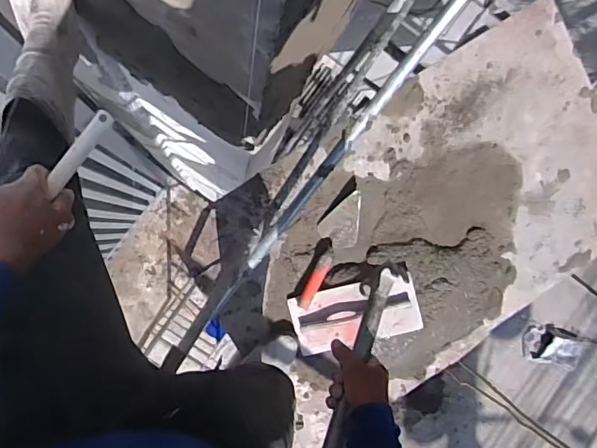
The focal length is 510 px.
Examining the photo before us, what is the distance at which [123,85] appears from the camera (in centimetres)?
142.9

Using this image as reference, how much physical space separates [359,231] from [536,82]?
58.5 centimetres

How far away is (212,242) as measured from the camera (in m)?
1.308

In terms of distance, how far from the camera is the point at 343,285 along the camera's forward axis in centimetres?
128.9

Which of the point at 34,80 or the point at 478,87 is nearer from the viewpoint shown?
the point at 34,80

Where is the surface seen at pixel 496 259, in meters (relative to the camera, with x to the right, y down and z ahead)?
(0.526, 0.100, 1.396)

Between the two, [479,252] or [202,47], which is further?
[479,252]

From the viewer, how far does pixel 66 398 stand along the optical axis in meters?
0.521

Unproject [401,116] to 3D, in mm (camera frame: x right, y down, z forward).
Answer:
(261, -269, 1345)

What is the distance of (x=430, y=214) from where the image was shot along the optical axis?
135.7cm

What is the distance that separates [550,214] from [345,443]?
3.397ft

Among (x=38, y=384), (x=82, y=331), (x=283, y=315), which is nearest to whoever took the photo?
(x=38, y=384)

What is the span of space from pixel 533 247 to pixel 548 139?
28.5 centimetres

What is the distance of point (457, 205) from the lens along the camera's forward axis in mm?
1364

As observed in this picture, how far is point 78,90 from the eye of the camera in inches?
70.31

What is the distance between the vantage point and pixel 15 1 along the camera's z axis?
32.01 inches

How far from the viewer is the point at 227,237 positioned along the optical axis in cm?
131.6

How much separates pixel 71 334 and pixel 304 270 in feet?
2.618

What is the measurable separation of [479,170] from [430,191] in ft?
0.469

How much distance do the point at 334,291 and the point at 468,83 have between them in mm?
635

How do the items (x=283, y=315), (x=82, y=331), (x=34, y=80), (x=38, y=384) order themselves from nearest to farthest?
(x=38, y=384) < (x=82, y=331) < (x=34, y=80) < (x=283, y=315)

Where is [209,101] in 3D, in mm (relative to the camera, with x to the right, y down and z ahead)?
(-165, -225, 956)

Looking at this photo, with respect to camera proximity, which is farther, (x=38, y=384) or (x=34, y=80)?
(x=34, y=80)
